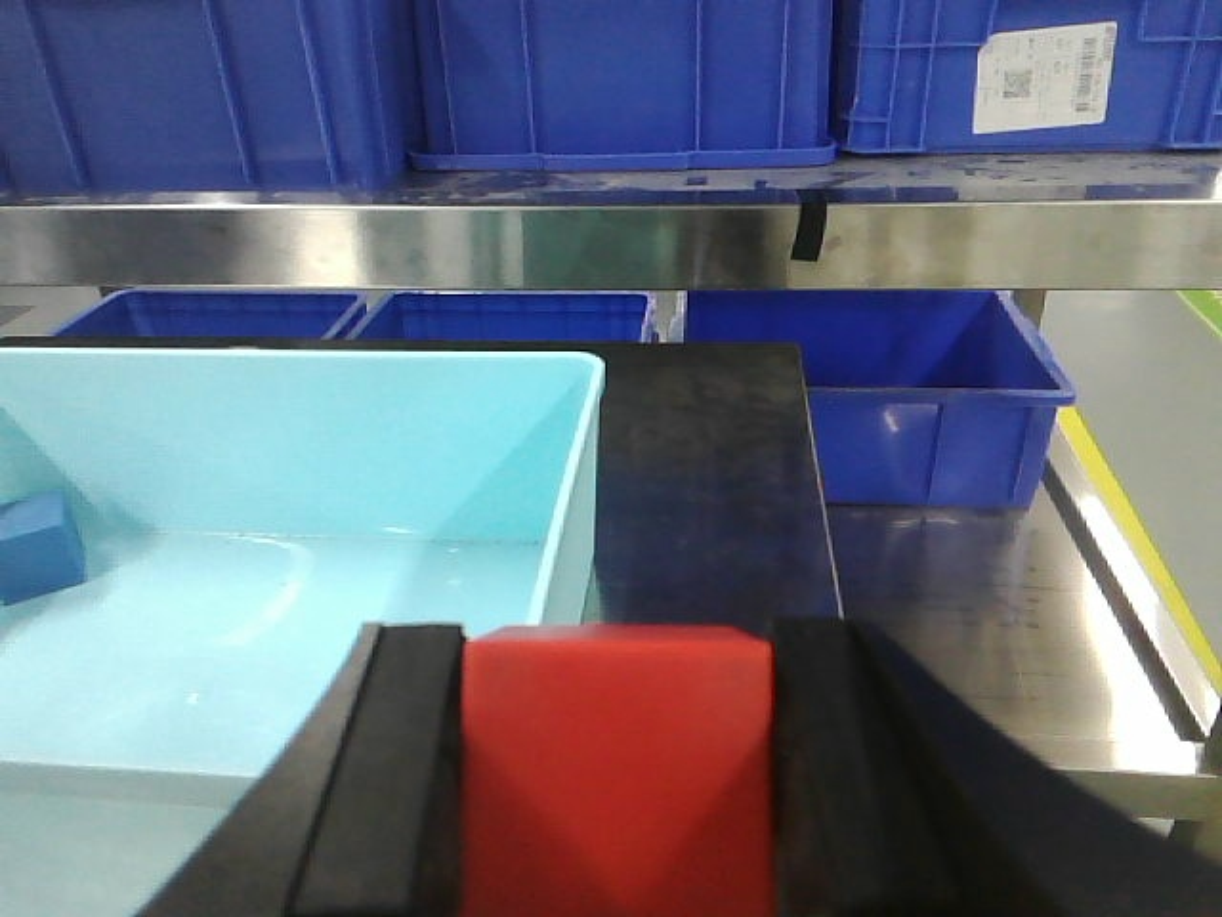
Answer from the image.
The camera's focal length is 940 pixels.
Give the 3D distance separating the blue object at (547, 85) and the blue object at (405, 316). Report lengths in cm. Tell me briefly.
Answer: About 72.3 cm.
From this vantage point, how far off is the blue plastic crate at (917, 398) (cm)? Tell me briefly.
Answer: Maybe 112.6 cm.
